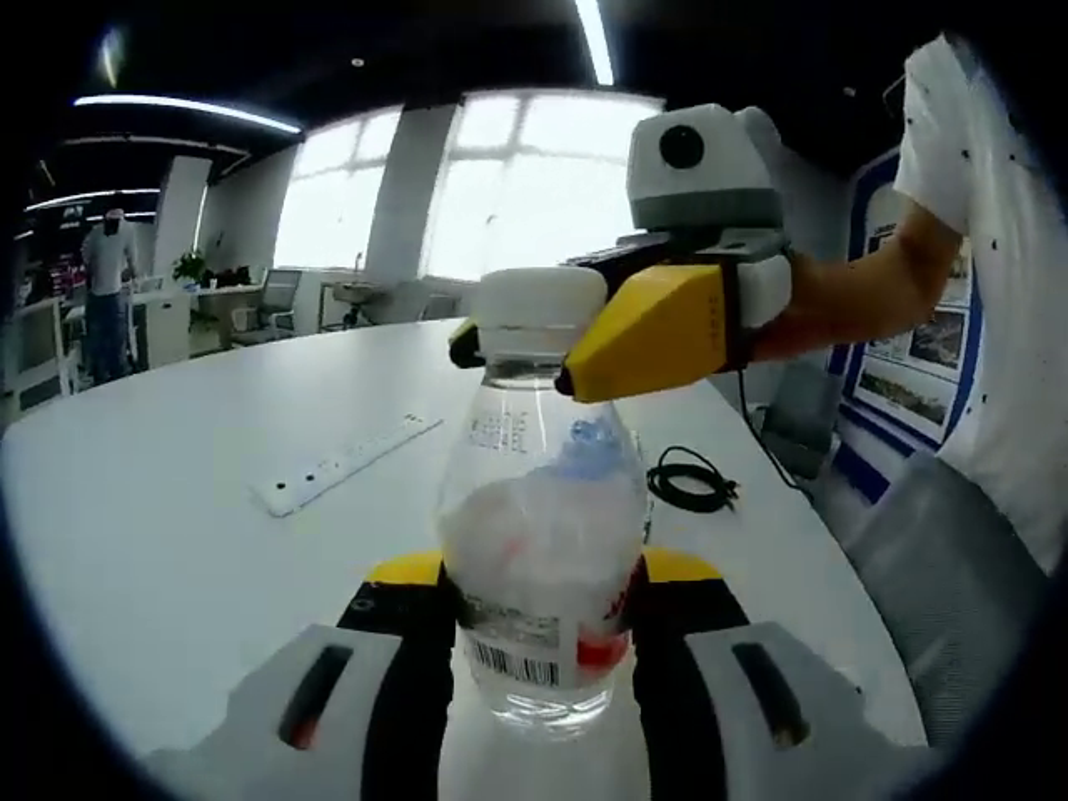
1. In the picture, would the bottle be moved right or left to get to the power strip?
Left.
2. On screen, must the white cap at x=531, y=309 move down or up to reach the power strip?
Down.
3. The bottle at x=543, y=488 needs to end up where the white cap at x=531, y=309 is; how far left/right, up/down and forward/back should it go by the camera's axes? In mm, please.
Left 3 mm, then up 39 mm, then forward 3 mm.
